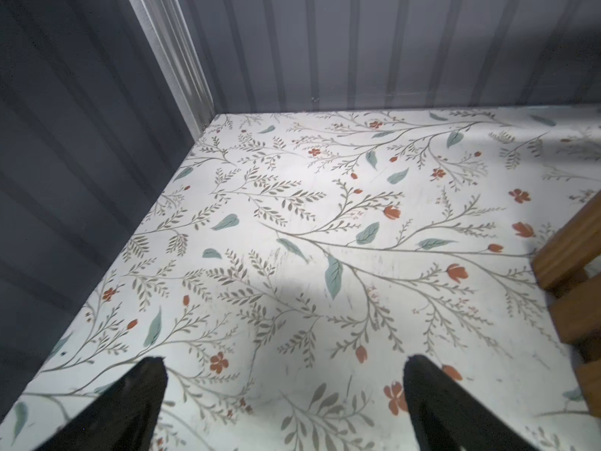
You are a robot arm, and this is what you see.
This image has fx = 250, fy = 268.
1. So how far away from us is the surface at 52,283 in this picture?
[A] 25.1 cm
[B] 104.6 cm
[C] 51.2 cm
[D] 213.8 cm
A
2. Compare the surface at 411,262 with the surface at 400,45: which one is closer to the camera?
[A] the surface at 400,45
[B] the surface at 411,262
B
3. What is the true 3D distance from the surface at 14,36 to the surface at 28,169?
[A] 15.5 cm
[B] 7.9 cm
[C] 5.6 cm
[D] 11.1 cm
D
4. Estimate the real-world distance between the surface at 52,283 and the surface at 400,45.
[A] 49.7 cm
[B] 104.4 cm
A
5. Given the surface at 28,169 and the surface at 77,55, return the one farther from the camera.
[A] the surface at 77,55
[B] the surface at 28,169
A
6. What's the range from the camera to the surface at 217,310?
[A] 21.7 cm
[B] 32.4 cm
A
